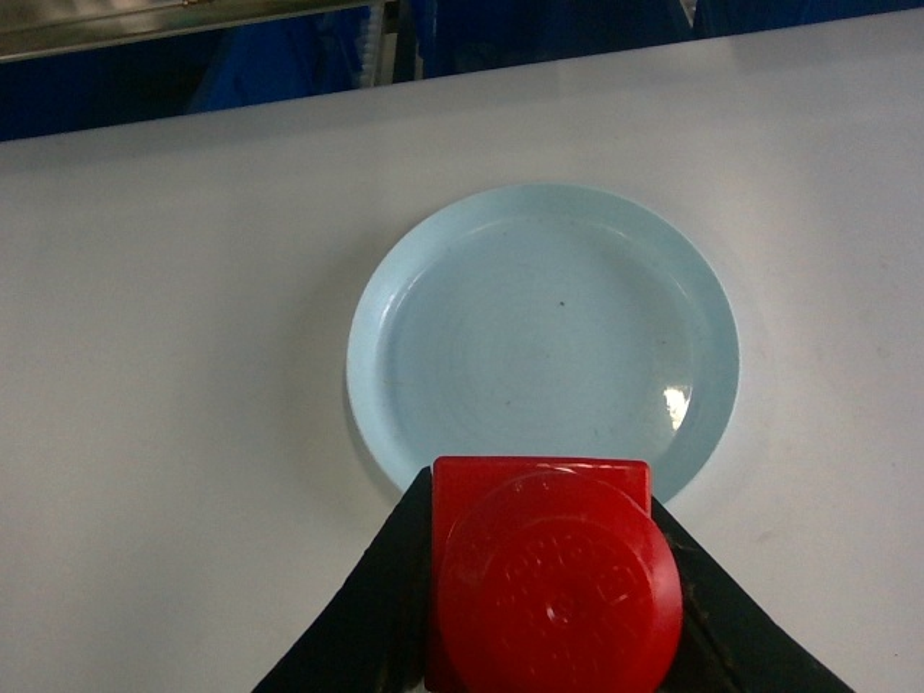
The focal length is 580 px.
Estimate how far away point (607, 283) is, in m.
0.299
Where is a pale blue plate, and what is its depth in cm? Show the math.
Location: (543, 321)
Edges: (351, 331), (736, 348)
Size in the image = sqrt((736 - 351)^2 + (348 - 331)^2) = 385 px
True size ≈ 18.5 cm
Depth = focal length * true size / size in the image = 580 * 18.5 / 385 = 27.9 cm
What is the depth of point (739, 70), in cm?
35.5
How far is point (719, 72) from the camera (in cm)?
35.5
